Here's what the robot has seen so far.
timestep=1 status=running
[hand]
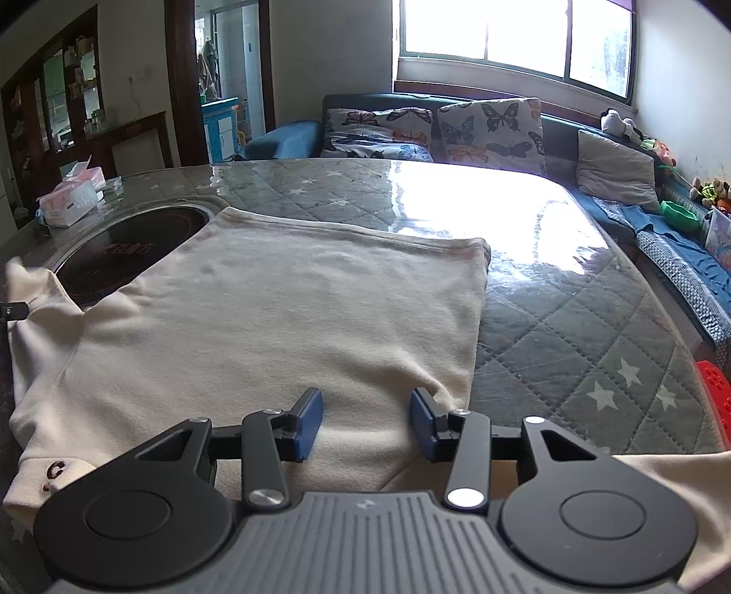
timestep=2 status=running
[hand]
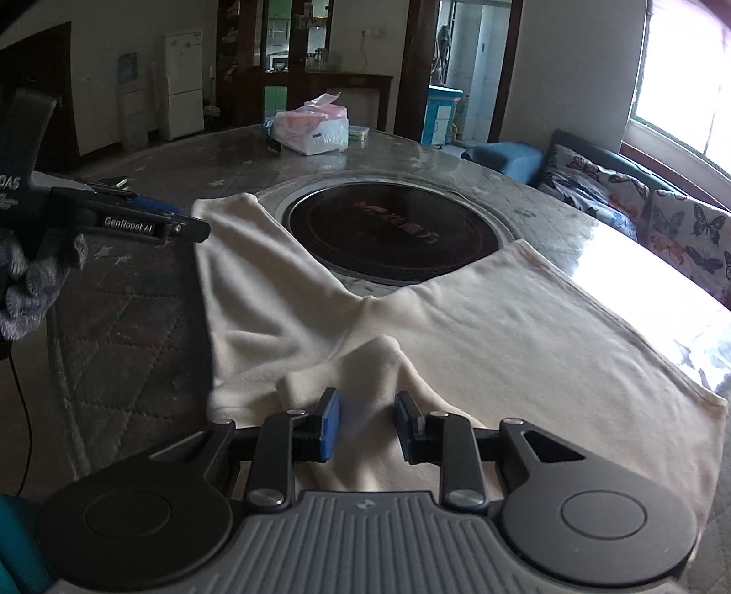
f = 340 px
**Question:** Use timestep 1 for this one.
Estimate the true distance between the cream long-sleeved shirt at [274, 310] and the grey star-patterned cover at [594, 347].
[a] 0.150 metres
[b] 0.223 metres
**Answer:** b

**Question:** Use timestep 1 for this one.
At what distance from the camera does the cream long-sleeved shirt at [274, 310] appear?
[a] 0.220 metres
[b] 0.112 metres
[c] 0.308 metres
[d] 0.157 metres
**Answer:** a

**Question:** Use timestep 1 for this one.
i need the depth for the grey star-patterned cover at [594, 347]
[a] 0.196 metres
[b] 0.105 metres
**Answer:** a

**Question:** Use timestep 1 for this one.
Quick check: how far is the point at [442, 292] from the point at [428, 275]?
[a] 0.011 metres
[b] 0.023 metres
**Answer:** b

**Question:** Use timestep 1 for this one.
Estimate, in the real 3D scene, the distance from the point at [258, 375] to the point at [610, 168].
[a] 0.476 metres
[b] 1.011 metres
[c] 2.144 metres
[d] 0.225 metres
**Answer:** c

